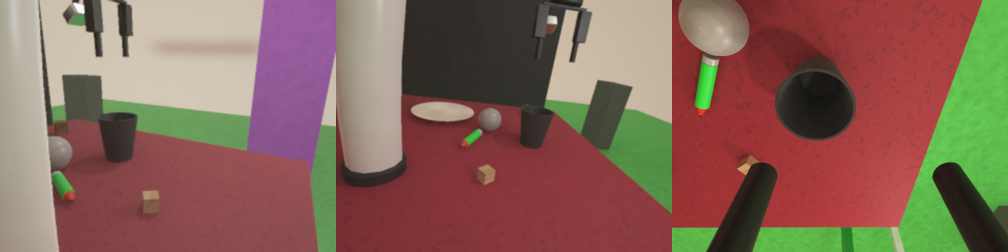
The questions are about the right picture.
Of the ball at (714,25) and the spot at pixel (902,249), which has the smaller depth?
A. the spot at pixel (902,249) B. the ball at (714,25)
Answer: B. the ball at (714,25)
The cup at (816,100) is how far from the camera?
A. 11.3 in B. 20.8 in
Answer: A. 11.3 in
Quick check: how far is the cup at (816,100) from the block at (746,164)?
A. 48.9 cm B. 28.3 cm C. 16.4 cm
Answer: C. 16.4 cm
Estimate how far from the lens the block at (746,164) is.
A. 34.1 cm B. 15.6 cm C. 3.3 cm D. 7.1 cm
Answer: A. 34.1 cm
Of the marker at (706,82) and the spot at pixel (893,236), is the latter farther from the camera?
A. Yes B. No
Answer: A. Yes
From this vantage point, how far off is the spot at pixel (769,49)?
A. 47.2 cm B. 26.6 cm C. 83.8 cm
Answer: B. 26.6 cm
